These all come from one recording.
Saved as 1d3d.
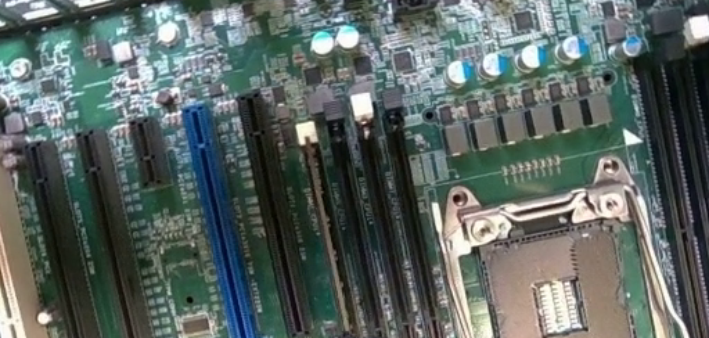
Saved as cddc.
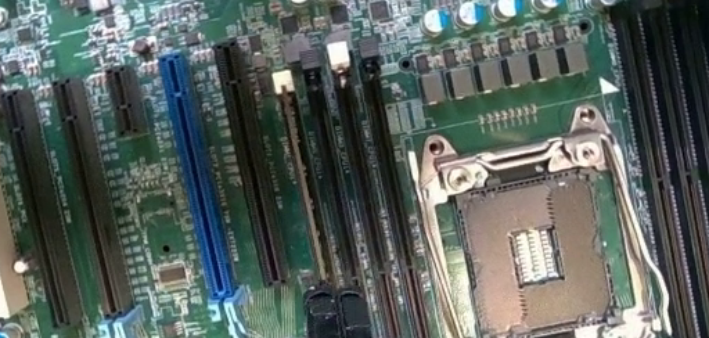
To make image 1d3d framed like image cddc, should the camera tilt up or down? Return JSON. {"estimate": "down"}
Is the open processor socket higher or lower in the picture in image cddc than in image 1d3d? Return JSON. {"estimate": "higher"}
